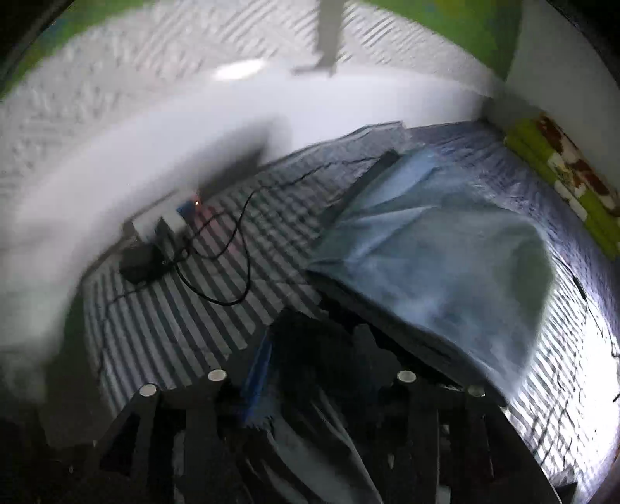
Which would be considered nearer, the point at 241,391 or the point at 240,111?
the point at 241,391

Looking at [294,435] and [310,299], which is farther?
[310,299]

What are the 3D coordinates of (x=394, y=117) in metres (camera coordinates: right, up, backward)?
(0.264, 0.478, -0.617)

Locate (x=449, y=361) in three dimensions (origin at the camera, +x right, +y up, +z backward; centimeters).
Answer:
(11.3, -7.6, -16.1)

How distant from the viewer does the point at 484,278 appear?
19.5 centimetres

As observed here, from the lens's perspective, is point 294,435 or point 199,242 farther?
point 199,242

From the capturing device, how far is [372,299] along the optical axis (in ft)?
0.602

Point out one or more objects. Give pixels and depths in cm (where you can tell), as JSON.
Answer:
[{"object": "green patterned cushion", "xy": [569, 182]}, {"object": "green wall panel", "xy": [457, 27]}, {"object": "small devices", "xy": [173, 226], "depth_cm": 32.5}, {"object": "blue folded garment", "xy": [446, 248], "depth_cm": 21.5}, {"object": "striped bed sheet", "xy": [217, 310], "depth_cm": 29.5}]

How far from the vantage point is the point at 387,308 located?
0.587ft

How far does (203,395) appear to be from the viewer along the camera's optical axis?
0.064m

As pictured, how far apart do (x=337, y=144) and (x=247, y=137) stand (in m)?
0.223

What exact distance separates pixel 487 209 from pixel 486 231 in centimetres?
4.3

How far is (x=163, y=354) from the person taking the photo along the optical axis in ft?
0.836

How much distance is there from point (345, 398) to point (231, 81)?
487 millimetres

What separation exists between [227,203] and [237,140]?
0.448ft

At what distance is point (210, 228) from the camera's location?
37.2cm

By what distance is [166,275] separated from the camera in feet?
1.045

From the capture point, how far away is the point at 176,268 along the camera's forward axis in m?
0.326
